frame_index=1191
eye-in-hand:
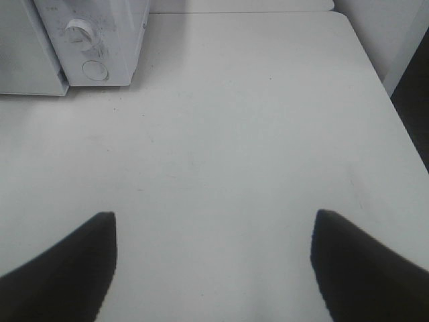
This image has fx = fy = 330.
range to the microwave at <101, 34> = 450 millimetres.
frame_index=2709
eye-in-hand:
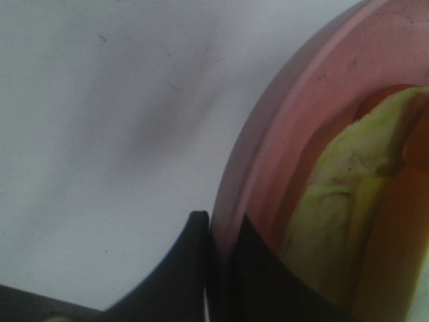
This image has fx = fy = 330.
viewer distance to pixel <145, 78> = 235 millimetres.
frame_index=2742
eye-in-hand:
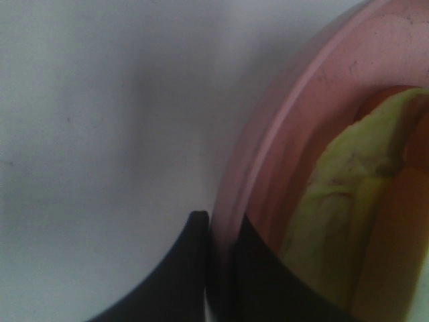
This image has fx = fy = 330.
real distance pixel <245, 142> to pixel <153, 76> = 97 millimetres.
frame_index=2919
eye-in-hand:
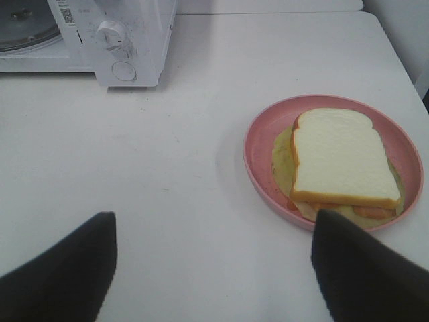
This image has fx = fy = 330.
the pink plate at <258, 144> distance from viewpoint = 453 millimetres.
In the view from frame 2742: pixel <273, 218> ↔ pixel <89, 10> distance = 127 millimetres.
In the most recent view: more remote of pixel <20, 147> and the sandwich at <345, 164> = Pixel <20, 147>.
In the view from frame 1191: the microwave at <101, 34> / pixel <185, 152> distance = 193 millimetres.
